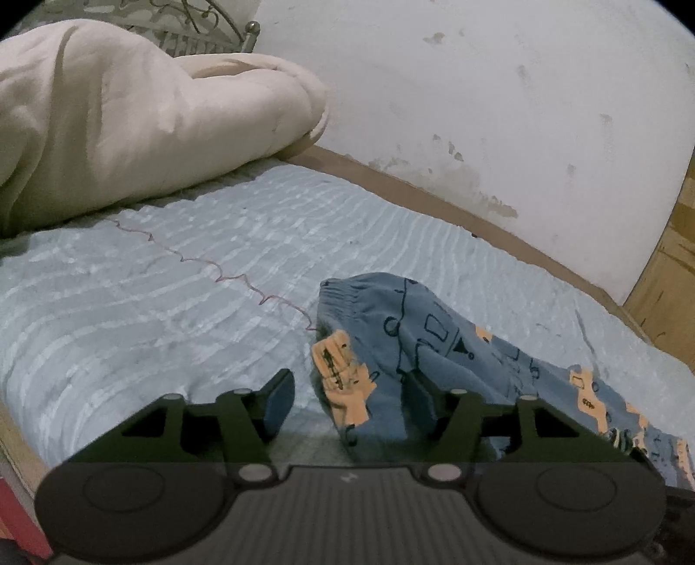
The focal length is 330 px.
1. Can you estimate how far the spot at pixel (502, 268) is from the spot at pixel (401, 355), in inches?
About 15.6 inches apart.
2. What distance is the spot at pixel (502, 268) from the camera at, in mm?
Maybe 479 millimetres.
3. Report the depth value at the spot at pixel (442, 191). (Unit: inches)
It's 52.0 inches away.
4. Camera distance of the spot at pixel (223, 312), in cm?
About 18.5 centimetres from the camera.
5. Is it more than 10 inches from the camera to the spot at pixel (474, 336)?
no
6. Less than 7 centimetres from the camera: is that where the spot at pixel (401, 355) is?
no
